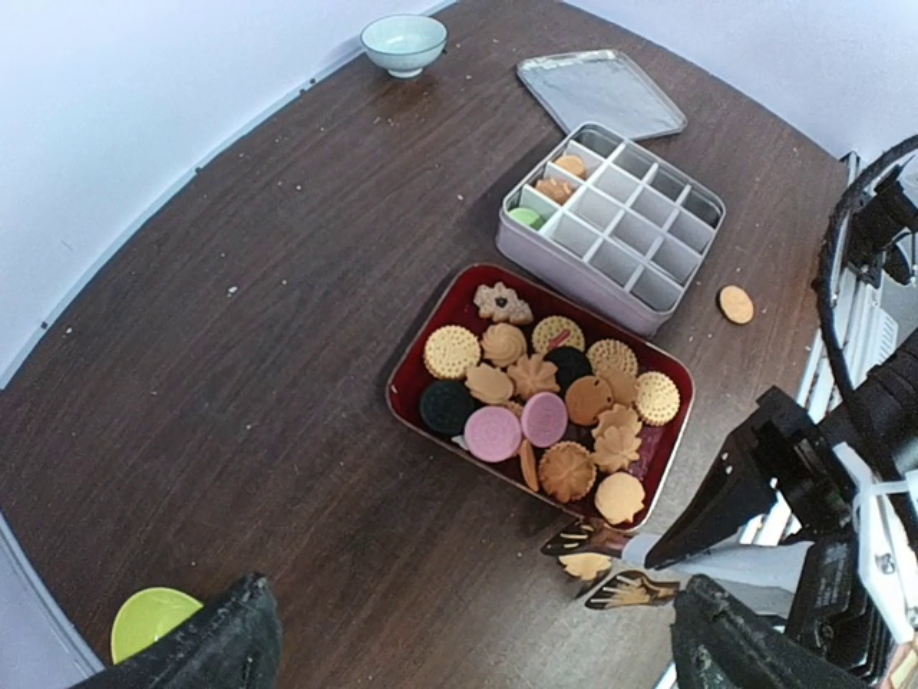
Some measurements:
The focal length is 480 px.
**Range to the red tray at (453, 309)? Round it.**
43 cm

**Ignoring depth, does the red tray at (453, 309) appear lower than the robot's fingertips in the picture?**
no

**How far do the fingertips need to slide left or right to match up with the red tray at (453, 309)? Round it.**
2 cm to the left

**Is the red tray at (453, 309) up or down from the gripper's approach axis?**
down

